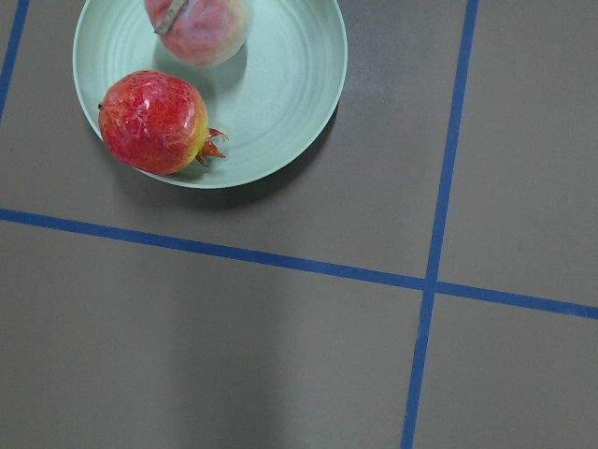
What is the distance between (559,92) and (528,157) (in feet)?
0.222

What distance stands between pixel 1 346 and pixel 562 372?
0.490 metres

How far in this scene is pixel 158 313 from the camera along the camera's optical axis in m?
0.377

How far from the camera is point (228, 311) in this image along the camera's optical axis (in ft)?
1.238

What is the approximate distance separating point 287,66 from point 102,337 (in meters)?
0.289

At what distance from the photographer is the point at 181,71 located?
385 millimetres

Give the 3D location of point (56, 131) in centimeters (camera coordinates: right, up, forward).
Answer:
(-21.8, 8.2, 38.7)

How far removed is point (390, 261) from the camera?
380 millimetres

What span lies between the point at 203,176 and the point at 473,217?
0.784 feet

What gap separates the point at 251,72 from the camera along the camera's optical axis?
1.266 feet

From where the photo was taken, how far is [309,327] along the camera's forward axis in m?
0.377

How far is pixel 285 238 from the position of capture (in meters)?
0.381

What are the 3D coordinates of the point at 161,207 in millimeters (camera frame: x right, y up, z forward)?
(-122, 14, 383)

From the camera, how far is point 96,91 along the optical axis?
0.369m

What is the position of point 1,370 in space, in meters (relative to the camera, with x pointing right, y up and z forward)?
(-0.260, -0.129, 0.373)

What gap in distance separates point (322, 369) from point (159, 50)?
0.317m

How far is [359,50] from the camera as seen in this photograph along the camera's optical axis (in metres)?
0.392

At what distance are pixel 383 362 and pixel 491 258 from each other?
0.132 m
